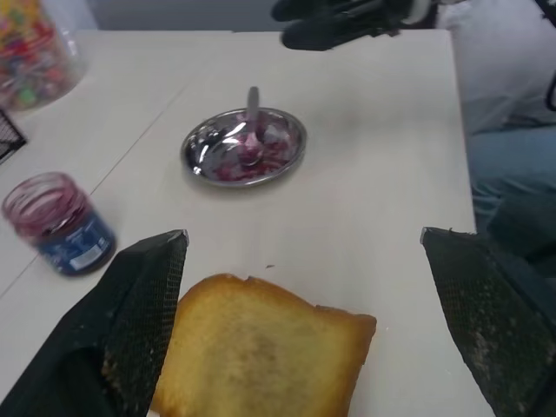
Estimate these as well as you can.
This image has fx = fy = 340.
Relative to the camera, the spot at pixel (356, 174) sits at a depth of 35.9 cm.
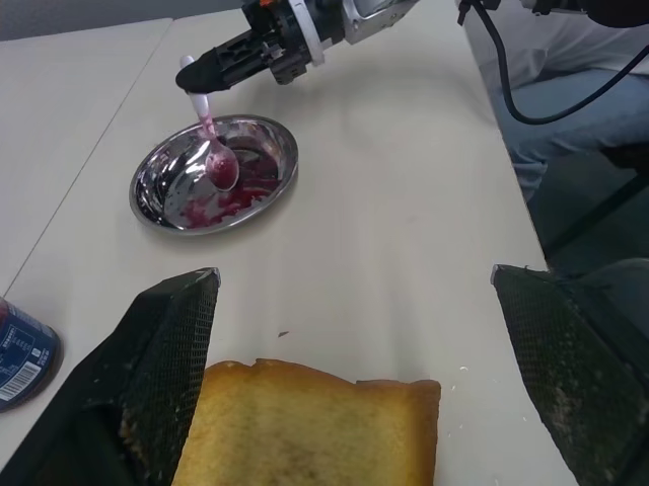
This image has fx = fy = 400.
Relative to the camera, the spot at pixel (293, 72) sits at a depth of 32.9 cm.
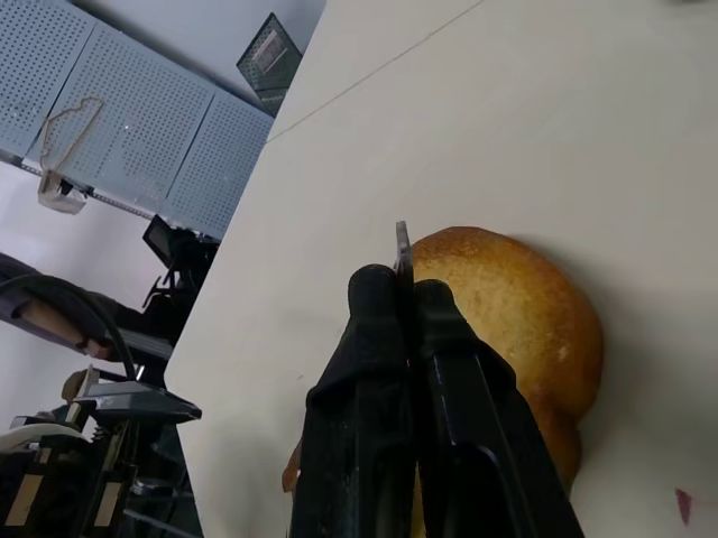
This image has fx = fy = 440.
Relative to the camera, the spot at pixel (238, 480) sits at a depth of 29.3 cm.
